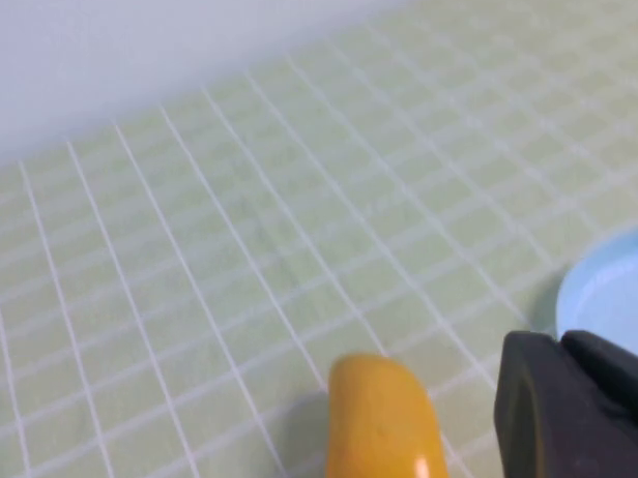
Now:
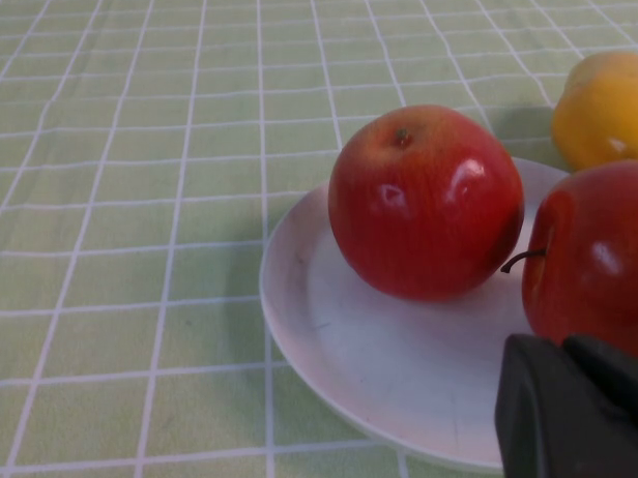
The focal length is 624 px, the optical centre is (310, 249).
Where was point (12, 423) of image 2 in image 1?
out of view
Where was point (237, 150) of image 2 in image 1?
out of view
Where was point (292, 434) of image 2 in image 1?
out of view
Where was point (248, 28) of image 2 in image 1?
[1, 342]
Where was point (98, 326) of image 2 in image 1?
out of view
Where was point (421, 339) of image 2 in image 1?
out of view
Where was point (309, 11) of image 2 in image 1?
[63, 288]
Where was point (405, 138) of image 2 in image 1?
out of view
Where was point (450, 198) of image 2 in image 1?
out of view
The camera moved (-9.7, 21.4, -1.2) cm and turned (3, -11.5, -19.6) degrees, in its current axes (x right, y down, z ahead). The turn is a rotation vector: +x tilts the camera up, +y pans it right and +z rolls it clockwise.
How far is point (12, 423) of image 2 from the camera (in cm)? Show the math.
In image 1: out of view, so can't triangulate
Depth ≈ 24.6 cm
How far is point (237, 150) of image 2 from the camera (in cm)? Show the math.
In image 1: out of view, so can't triangulate
Depth ≈ 38.6 cm
